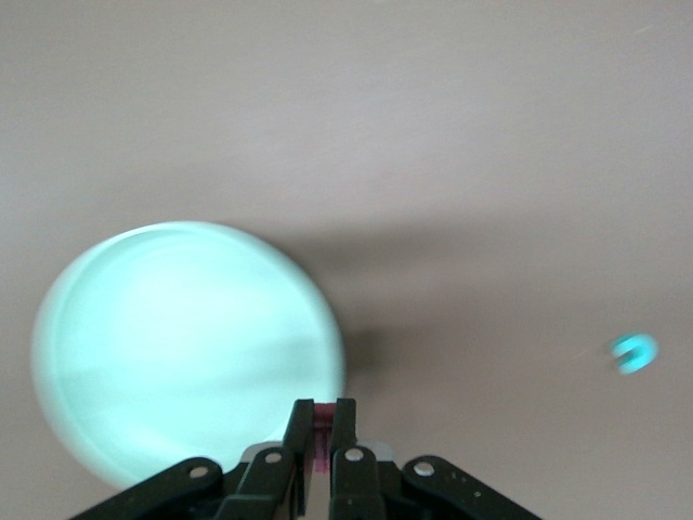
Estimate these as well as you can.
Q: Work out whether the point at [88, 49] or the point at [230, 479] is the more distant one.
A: The point at [88, 49]
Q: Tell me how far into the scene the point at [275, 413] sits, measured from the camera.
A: Roughly 11.6 in
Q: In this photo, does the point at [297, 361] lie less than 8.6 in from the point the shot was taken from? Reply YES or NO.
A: NO
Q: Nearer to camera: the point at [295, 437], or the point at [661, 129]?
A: The point at [295, 437]
